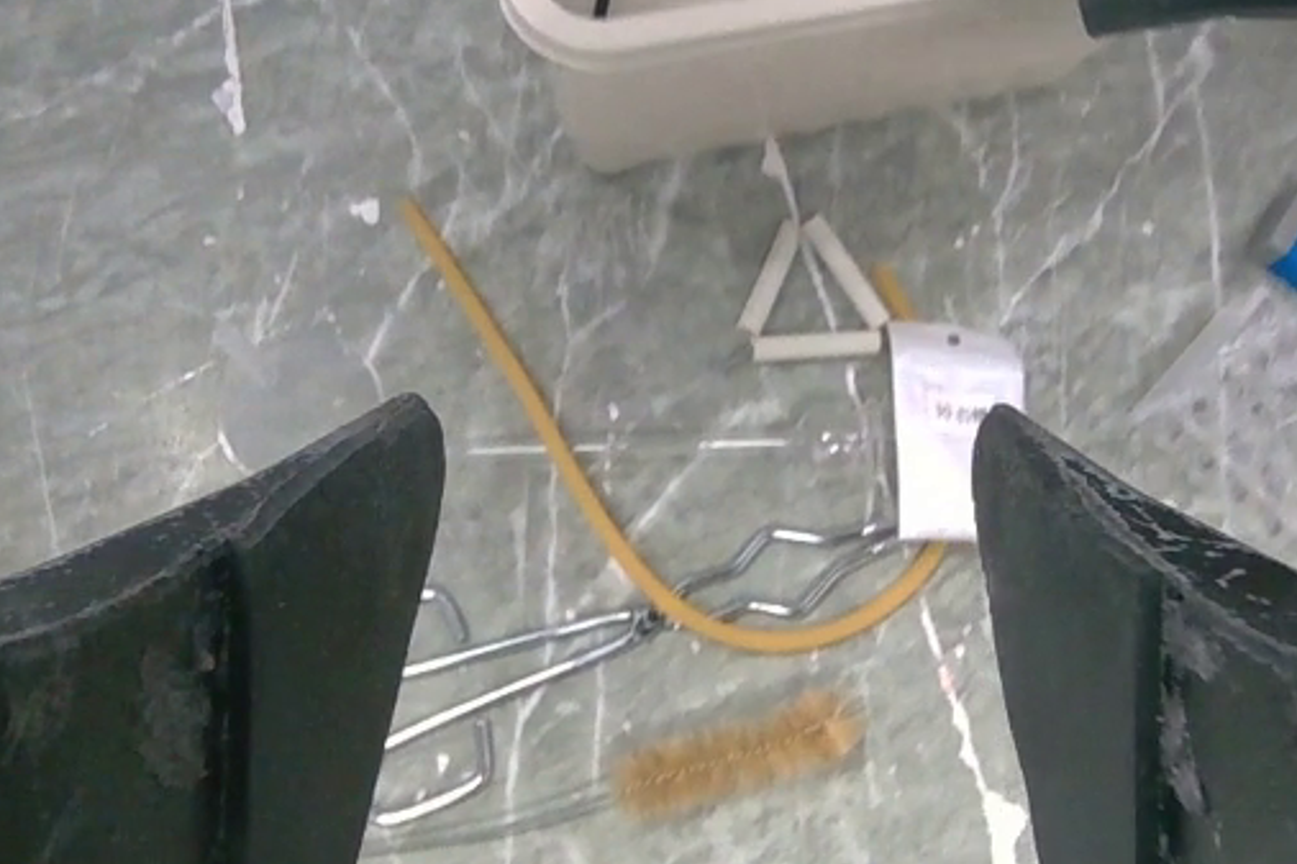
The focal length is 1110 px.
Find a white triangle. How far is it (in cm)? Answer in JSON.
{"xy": [839, 344], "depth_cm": 47.0}
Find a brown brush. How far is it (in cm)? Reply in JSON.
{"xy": [742, 757], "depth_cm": 40.2}
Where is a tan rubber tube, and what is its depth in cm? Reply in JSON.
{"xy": [824, 634], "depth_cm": 43.0}
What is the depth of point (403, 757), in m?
0.400
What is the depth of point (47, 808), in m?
0.066
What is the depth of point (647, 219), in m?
0.485
